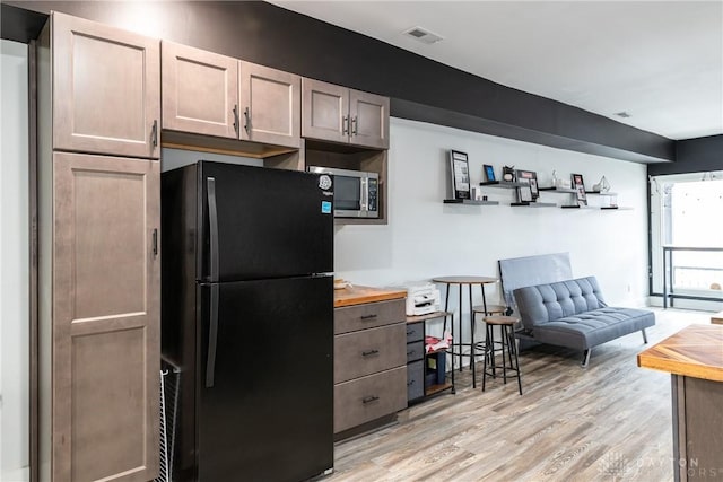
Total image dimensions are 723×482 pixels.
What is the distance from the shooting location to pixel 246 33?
2725mm

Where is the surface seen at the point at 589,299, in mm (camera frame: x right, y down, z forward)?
(2670, 689, 5711)

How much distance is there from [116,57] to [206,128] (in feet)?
1.64

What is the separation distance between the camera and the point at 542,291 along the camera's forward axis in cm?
514

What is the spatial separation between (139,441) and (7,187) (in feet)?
4.55

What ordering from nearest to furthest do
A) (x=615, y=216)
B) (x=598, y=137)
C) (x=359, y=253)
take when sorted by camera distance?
1. (x=359, y=253)
2. (x=598, y=137)
3. (x=615, y=216)

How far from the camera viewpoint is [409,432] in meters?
3.22

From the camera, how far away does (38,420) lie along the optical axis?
92.4 inches

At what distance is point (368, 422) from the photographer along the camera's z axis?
3170 millimetres

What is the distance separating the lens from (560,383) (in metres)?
4.27

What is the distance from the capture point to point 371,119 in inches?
129

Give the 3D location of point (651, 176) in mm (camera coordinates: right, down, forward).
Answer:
(4710, -1047, 7914)

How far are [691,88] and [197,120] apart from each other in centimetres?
454

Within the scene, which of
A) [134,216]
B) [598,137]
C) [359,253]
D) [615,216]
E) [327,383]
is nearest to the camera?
[134,216]

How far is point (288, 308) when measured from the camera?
8.05ft

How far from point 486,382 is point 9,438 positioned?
3426 mm

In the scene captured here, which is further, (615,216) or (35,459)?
(615,216)

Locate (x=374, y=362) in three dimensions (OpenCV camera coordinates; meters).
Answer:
(0.08, 0.79, 3.14)

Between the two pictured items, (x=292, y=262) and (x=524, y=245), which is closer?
(x=292, y=262)

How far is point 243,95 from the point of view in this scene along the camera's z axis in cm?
263

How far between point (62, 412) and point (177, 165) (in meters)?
1.47

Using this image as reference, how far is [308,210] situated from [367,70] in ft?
4.26

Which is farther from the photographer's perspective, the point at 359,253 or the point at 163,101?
the point at 359,253
